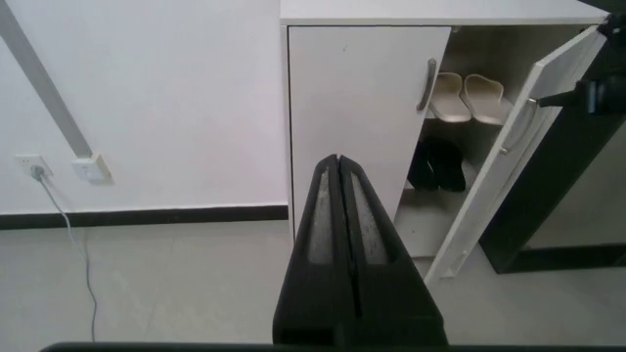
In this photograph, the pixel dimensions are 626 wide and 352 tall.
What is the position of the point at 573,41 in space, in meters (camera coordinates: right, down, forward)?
(0.388, -0.207, 0.472)

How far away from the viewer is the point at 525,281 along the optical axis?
39.86 inches

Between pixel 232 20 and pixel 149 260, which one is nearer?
pixel 232 20

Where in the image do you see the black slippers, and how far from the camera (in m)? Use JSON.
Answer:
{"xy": [437, 163], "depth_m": 0.827}

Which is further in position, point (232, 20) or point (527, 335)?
point (527, 335)

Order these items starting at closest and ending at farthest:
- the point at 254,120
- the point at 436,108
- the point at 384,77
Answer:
the point at 384,77, the point at 436,108, the point at 254,120

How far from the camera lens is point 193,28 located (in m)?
0.69

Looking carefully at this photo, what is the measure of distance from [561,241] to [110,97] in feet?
4.24

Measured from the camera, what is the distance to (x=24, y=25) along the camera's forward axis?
2.166ft

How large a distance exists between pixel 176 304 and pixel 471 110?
2.979 feet

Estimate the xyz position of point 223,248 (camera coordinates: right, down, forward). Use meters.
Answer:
(-0.286, 0.219, 1.041)

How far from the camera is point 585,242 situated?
976 mm

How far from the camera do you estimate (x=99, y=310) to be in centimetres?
90.1

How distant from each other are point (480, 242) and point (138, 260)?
1.10 metres

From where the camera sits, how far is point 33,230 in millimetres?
1070

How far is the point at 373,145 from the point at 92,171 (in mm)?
794

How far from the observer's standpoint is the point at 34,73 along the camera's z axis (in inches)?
28.01

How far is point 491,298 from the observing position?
96.5 cm
